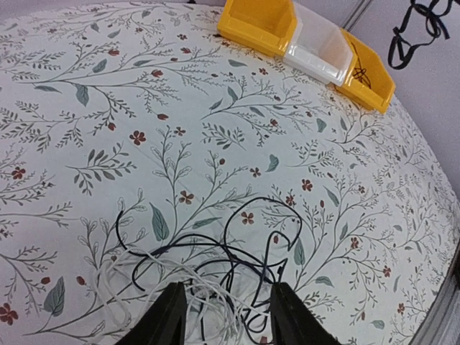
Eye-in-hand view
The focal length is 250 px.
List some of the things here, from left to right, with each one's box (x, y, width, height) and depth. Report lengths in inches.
1. white cord: [88, 246, 181, 99]; 7.3 in
2. black cord: [115, 197, 188, 147]; 8.4 in
3. yellow plastic bin: [218, 0, 79, 57]; 18.4 in
4. white plastic bin: [283, 3, 71, 83]; 19.5 in
5. yellow plastic bin: [336, 29, 59, 85]; 17.9 in

